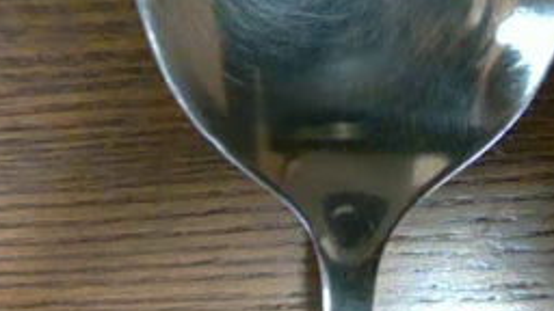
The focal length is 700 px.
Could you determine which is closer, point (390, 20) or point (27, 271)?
point (390, 20)

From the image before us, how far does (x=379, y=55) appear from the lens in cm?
7.0

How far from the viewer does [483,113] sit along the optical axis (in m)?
0.07

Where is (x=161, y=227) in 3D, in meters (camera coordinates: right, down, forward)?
(-0.014, 0.009, 0.087)

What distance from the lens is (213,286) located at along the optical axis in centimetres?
9.1

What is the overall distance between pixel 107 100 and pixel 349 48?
0.03 meters

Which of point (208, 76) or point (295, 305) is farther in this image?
point (295, 305)

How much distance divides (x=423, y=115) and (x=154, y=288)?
4.2 cm

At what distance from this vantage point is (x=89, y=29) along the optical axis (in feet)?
0.25

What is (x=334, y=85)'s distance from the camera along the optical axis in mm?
72

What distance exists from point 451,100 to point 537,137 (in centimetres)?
1.5

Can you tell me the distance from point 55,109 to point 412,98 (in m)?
0.04

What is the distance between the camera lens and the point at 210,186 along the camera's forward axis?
85 millimetres

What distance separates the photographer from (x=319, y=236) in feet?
0.26

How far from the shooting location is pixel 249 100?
72 millimetres

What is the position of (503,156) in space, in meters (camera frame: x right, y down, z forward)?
(0.027, 0.000, 0.081)

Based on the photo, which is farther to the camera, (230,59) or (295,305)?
(295,305)

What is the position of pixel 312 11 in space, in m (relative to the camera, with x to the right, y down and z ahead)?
(0.004, -0.014, 0.068)

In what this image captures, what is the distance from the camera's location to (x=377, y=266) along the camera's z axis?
8.3 centimetres

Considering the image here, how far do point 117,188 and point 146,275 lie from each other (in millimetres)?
13
